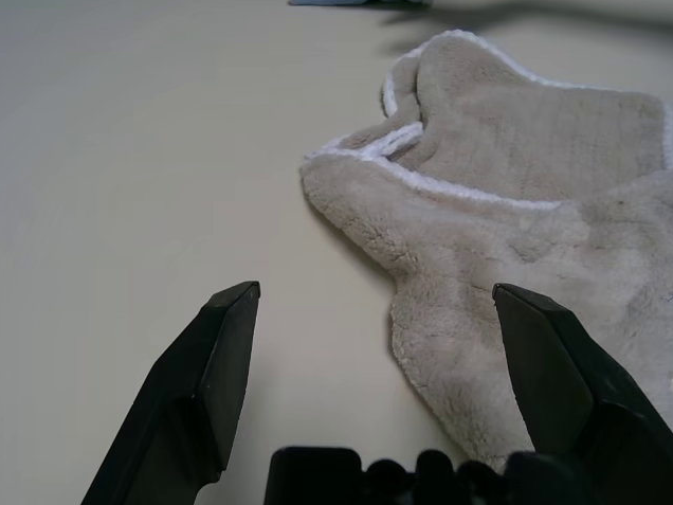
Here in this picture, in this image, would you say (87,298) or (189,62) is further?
(189,62)

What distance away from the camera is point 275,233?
228mm

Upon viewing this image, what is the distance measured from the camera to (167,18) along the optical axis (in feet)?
1.523

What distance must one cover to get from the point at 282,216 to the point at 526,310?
0.525 feet

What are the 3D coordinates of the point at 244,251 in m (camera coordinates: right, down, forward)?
(-0.048, 0.000, 0.221)

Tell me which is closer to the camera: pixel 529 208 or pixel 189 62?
pixel 529 208

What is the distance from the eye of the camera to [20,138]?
325 millimetres

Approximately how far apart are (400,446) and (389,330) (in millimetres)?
48

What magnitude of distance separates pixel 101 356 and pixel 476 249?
185 millimetres

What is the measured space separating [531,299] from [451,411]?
76mm

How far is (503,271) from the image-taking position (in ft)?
0.652

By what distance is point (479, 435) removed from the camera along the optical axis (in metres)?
0.155

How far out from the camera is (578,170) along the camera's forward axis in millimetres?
248

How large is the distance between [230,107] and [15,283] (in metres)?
0.189

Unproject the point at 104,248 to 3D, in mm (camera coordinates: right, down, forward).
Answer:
(-133, -2, 237)

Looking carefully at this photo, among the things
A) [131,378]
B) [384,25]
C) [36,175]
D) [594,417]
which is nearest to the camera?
[594,417]

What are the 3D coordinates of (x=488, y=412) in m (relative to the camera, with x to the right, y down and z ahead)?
(0.058, 0.062, 0.159)

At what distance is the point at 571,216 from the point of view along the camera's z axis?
224mm

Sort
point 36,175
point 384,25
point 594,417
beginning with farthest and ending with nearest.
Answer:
point 384,25 → point 36,175 → point 594,417

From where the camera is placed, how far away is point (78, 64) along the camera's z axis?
406 millimetres

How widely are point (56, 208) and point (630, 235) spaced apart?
0.335 metres

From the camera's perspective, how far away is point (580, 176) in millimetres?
244

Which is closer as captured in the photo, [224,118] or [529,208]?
[529,208]
